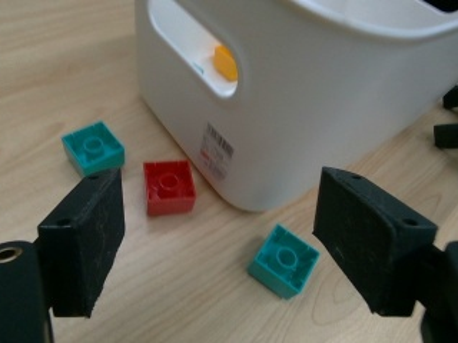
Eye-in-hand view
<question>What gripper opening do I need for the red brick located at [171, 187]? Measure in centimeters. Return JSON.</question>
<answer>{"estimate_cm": 3.2}</answer>
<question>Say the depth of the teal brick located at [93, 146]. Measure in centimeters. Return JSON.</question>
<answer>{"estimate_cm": 22.0}</answer>
